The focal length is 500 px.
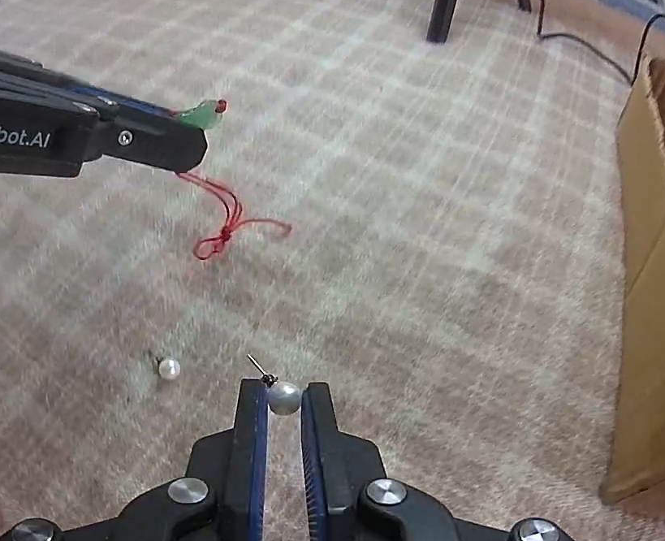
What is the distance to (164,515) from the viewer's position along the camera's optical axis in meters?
0.069

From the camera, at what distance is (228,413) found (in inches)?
7.23

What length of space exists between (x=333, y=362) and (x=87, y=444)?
0.104 meters

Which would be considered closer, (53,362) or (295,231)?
(53,362)

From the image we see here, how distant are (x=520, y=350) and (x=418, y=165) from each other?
0.378ft

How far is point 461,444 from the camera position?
0.586 ft

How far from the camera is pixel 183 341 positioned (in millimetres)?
200

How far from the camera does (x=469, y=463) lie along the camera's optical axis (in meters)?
0.174

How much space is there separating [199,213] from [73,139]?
14.8cm

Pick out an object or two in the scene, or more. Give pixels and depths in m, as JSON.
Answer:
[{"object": "open brown cardboard box", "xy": [636, 202], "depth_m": 0.227}, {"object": "round white pearl stud earring", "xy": [283, 399], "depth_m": 0.124}]

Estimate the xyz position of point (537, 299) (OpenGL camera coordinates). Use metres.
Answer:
(0.095, -0.013, -0.216)

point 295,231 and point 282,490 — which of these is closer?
point 282,490

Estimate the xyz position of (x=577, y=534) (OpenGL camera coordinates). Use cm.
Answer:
(9.7, -10.0, -15.7)

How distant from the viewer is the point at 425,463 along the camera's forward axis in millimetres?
174

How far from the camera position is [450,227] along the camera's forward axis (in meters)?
0.240

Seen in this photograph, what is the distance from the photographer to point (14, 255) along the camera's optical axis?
0.223 meters

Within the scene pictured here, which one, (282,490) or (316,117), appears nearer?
(282,490)

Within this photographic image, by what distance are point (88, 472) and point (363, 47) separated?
320 millimetres
